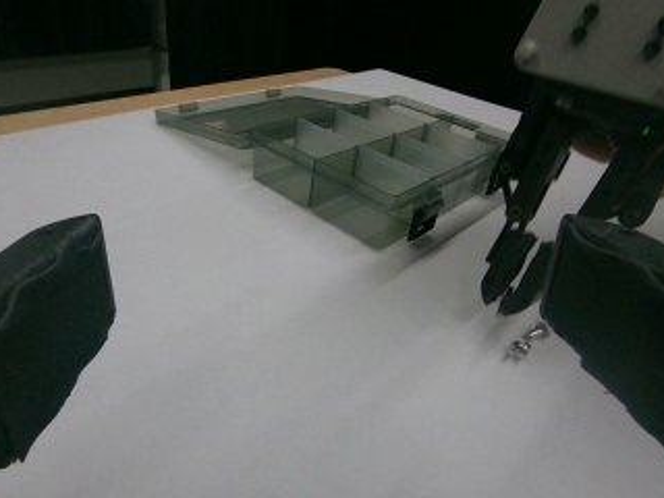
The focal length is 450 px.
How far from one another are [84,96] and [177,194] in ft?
4.231

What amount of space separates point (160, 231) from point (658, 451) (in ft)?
0.888

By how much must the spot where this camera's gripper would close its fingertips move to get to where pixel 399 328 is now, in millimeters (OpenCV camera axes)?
(33, 35, 123)

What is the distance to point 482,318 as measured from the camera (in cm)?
25.3

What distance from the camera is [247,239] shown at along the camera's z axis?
28.0cm

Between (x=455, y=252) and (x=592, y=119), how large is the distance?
12.8 centimetres

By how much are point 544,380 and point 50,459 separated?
21.2 cm

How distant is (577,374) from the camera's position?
0.229m

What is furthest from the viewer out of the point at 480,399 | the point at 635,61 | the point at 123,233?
the point at 123,233

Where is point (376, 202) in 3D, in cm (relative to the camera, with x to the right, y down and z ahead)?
(2.7, -2.9, 28.0)

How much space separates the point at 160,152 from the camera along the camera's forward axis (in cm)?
36.4

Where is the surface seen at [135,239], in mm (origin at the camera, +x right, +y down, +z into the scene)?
(-118, -6, 261)

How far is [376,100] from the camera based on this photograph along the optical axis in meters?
0.431

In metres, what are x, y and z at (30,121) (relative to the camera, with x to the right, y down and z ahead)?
(-0.275, -0.116, 0.385)

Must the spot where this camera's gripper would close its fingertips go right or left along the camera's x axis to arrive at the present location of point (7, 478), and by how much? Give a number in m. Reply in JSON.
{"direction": "left", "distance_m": 0.110}

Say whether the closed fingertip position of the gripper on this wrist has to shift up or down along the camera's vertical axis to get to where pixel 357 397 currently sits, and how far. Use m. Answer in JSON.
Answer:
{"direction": "down", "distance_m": 0.057}

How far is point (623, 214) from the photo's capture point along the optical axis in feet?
0.674

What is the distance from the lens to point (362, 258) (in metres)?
0.283

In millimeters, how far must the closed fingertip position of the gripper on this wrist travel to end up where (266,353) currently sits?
107

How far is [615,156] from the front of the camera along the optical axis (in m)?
0.200

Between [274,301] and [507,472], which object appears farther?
[274,301]

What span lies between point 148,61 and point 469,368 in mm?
1466

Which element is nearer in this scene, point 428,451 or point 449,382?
point 428,451

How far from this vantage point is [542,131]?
0.216m

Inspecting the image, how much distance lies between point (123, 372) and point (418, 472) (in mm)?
125

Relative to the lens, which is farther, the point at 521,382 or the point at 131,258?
the point at 131,258

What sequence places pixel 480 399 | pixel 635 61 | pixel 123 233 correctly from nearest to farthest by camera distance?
pixel 635 61
pixel 480 399
pixel 123 233
